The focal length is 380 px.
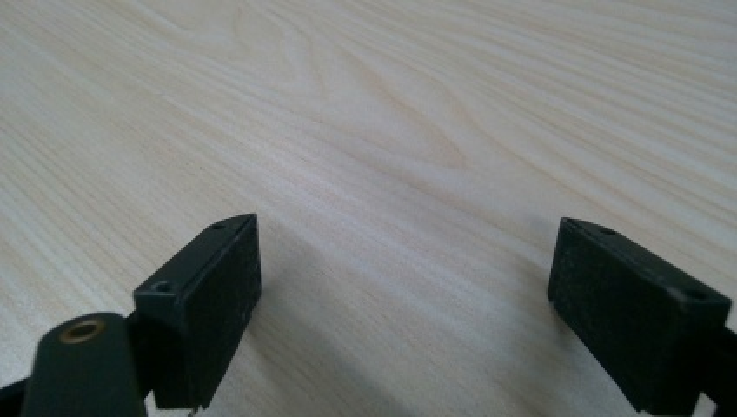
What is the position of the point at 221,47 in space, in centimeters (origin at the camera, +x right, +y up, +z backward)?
(-5.8, 6.5, -15.0)

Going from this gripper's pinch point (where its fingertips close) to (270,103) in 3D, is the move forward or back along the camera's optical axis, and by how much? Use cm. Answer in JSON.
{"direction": "forward", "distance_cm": 2.4}

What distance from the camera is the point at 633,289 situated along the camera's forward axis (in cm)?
6.8

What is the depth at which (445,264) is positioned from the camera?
107mm

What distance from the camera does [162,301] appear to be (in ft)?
0.182

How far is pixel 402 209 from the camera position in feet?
0.378

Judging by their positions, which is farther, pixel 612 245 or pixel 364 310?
pixel 364 310

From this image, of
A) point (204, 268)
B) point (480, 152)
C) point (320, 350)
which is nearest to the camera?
point (204, 268)

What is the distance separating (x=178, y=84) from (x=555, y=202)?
0.139 m

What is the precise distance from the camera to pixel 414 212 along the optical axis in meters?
0.114

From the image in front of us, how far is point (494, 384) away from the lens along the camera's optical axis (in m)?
0.092

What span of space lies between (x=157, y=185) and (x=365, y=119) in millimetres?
72

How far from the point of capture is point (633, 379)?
0.225ft

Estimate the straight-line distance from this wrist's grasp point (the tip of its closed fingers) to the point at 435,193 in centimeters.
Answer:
1.9

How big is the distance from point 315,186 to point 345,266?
0.028 meters

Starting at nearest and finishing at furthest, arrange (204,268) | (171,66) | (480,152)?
(204,268), (480,152), (171,66)

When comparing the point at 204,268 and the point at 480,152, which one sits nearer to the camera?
the point at 204,268

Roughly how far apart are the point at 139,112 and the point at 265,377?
0.104 meters

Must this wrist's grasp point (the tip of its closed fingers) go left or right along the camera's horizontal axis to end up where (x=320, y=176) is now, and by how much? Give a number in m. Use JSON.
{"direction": "left", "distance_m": 0.024}

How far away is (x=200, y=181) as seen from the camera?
120mm

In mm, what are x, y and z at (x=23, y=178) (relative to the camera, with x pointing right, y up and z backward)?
(-111, 10, -121)

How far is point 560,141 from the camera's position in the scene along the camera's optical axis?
128 mm

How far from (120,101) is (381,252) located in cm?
11.2

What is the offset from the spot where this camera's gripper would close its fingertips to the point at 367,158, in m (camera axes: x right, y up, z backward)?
(-0.009, 0.025, -0.012)

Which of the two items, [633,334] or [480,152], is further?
[480,152]

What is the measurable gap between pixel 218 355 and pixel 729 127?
17.4 centimetres

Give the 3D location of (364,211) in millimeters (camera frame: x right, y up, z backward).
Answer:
(-1, 0, -115)
